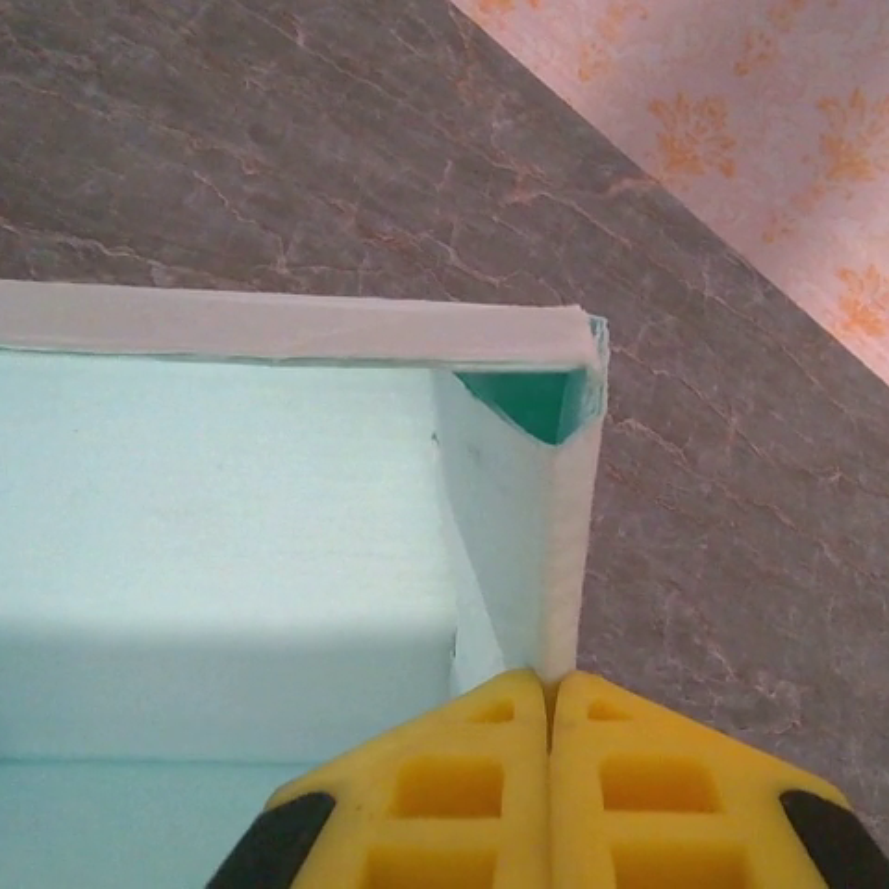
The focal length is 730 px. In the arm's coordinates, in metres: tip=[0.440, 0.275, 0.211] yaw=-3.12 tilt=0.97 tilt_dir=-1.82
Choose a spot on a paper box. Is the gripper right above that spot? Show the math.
Paper box: at (262, 523)
Going straight down, the gripper lands at: (352, 766)
Offset right in the image ≈ -0.041 m
Offset up in the image ≈ 0.039 m
Image right, in the arm's axes = (cos(yaw), sin(yaw)) = (cos(-3.12), sin(-3.12)) = (-1.000, -0.022)
Image up, in the arm's axes = (-sin(yaw), cos(yaw)) = (0.022, -1.000)
Move = offset right · image right + offset up · image up = -0.041 · (-1.000, -0.022) + 0.039 · (0.022, -1.000) = (0.042, -0.038) m
Target = tip + move = (0.440, 0.275) + (0.042, -0.038) = (0.482, 0.237) m
Distance to move = √(0.042² + (-0.038)²) = 0.057 m
Lined up (within 0.02 m)? 0.057 ≥ 0.02, so no
